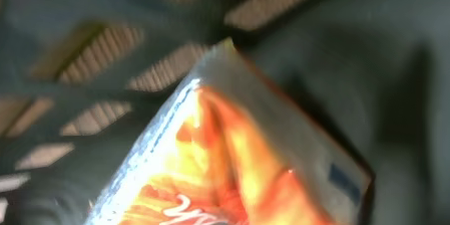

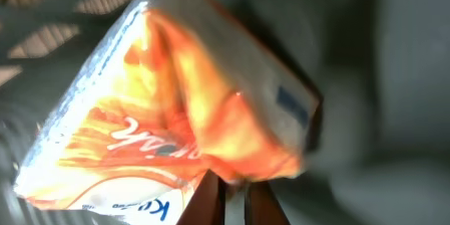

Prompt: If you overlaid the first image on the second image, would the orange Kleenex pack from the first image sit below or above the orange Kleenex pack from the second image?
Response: below

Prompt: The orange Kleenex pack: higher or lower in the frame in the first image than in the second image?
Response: lower

